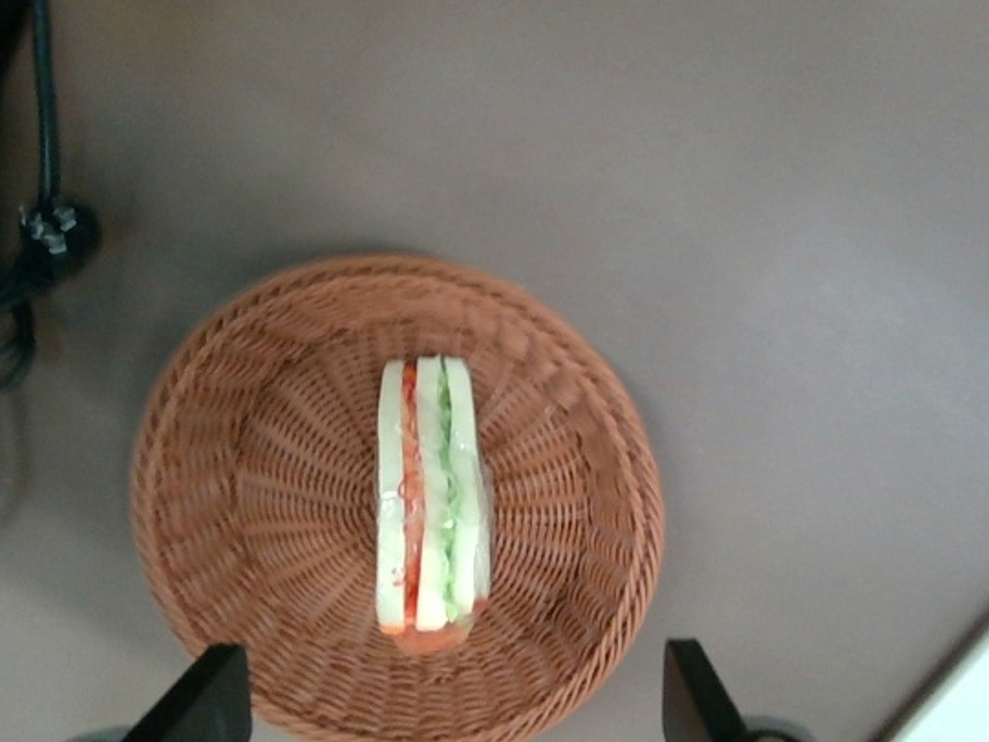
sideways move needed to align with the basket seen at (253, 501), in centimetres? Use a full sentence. To be in line with the basket seen at (253, 501), the fingertips should slide 16.6 centimeters to the left.
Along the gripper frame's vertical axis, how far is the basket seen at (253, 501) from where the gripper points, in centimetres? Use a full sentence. The gripper's vertical error to the basket seen at (253, 501), expressed in its own frame, is 4.2 centimeters down.
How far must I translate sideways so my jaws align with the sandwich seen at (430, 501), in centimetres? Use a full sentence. The left-right offset of the sandwich seen at (430, 501) with respect to the end effector is 4.4 centimeters to the left.
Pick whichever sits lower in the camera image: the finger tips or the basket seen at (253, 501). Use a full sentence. In the camera image, the finger tips appear lower than the basket seen at (253, 501).
